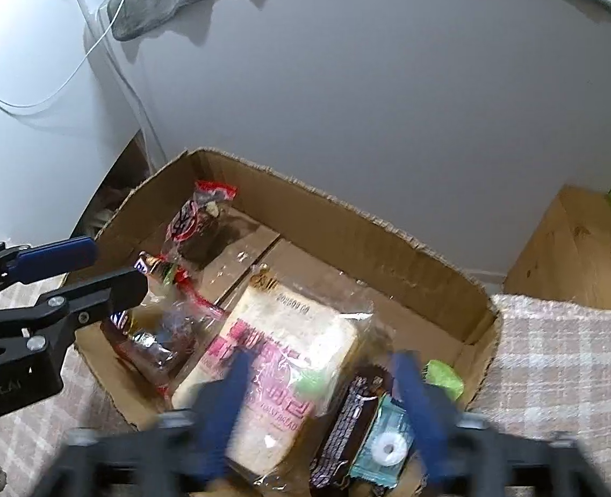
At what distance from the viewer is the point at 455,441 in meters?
0.06

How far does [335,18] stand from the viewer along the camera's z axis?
16.83 inches

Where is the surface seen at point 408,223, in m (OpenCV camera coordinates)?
(0.256, -0.064, 0.797)

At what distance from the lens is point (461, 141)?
0.56 meters

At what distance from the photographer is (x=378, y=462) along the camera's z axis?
137mm

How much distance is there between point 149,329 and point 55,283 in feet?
0.61

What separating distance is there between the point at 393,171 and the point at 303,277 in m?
0.50

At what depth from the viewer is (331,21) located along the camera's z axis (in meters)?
0.43

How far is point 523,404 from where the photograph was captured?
0.17 metres

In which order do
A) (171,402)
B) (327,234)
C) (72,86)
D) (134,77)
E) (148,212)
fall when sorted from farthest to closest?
1. (134,77)
2. (72,86)
3. (148,212)
4. (327,234)
5. (171,402)

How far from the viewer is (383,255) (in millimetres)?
197

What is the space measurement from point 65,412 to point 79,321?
19.3 centimetres

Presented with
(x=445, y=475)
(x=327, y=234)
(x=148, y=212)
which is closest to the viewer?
(x=445, y=475)

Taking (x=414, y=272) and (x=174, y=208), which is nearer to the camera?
(x=414, y=272)

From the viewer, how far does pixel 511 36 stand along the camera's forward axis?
0.36 meters

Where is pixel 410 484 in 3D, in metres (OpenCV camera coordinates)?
(0.046, 0.105, 0.115)

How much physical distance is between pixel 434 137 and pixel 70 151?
0.69 m

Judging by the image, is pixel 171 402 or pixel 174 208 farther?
pixel 174 208

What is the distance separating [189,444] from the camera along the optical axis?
0.07m

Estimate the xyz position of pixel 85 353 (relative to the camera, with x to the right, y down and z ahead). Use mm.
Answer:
(-141, 63, 169)

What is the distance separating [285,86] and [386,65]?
18.5 cm

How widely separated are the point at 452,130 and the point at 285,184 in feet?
1.56

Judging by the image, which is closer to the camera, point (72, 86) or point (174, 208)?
point (174, 208)
